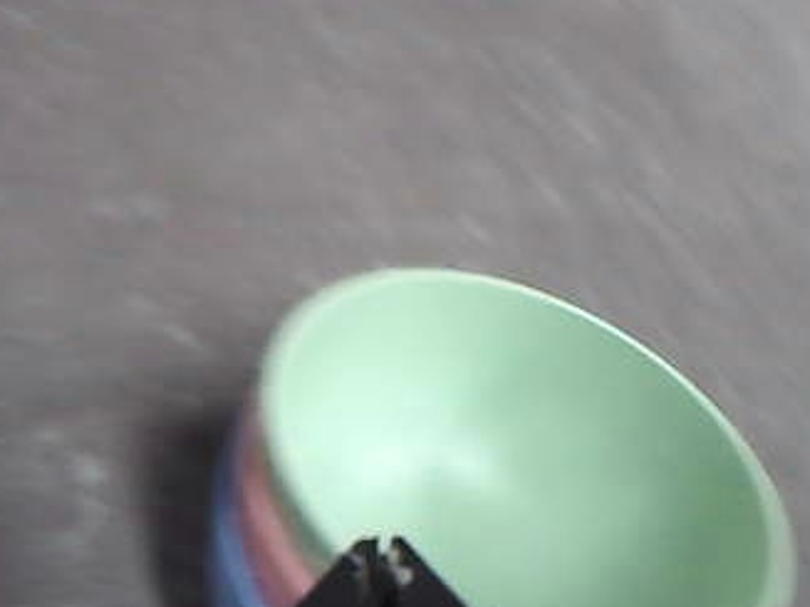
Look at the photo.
**Question:** In 3D, how far are the fingertips from the green bowl located at (526, 471)?
**Answer:** I'd put it at 0.267 m.

